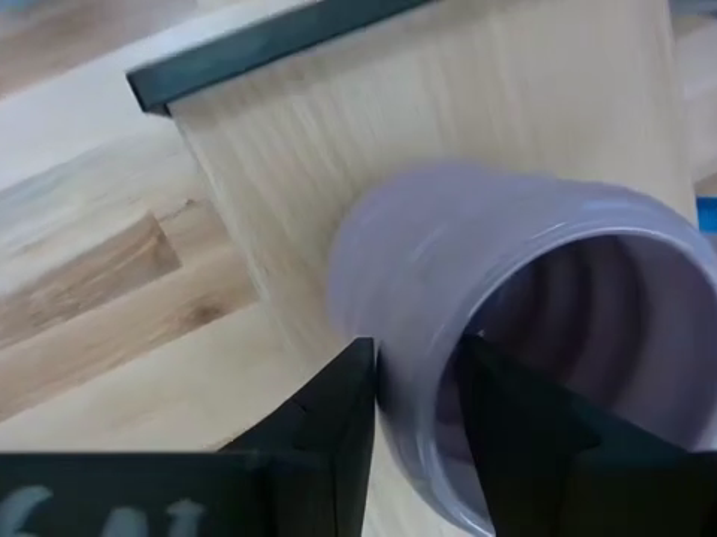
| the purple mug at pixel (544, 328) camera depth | 155 millimetres |
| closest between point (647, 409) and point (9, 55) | point (647, 409) |
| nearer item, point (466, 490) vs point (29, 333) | point (466, 490) |
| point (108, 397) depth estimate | 337 millimetres |
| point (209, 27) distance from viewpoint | 289 millimetres |
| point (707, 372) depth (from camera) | 111 millimetres |
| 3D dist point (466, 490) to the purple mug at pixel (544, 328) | 71 millimetres |
